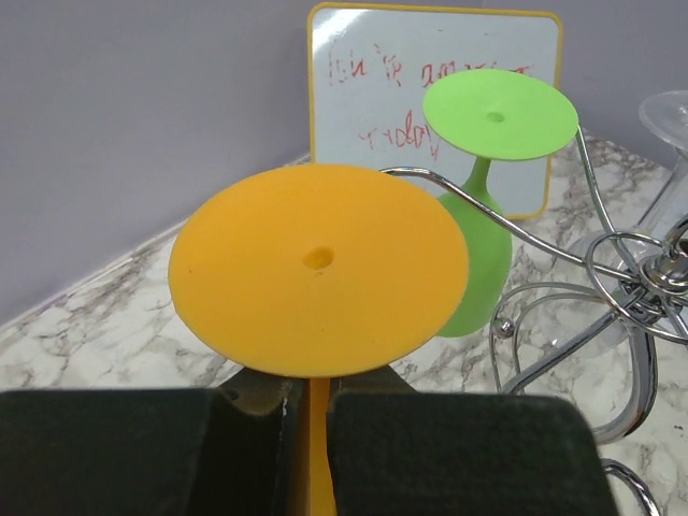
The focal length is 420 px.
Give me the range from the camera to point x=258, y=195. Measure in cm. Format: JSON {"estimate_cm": 11.9}
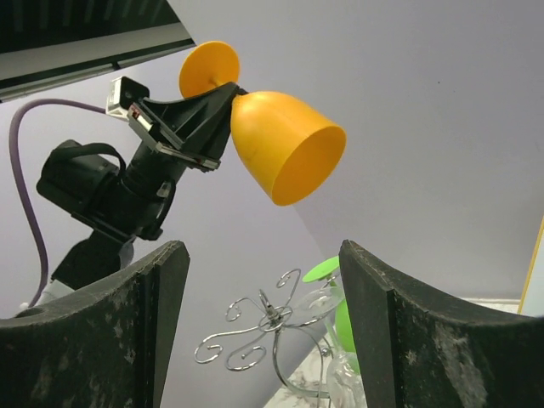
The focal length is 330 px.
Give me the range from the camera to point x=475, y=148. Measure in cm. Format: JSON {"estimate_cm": 61.4}
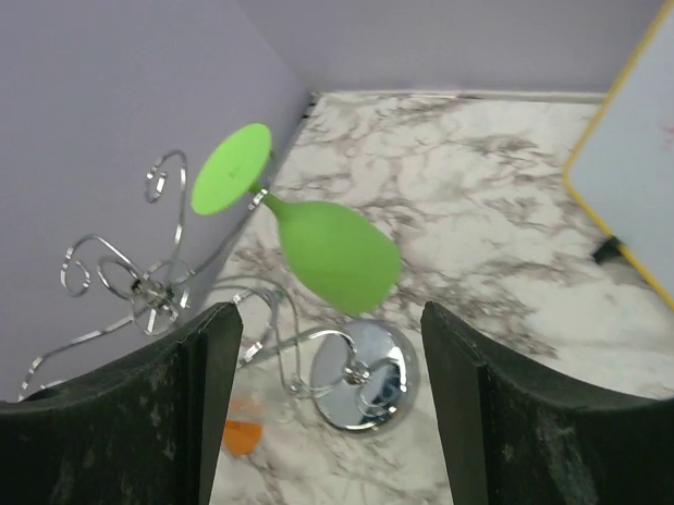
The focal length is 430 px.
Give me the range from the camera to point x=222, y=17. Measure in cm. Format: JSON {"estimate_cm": 71.4}
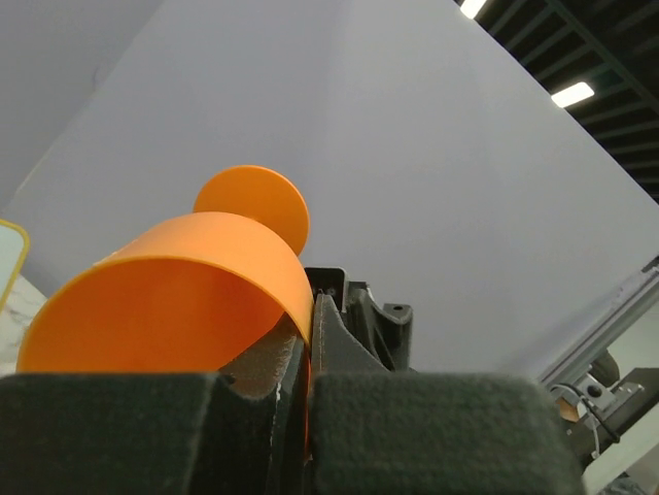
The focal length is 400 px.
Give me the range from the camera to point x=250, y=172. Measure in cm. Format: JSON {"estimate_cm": 24.5}
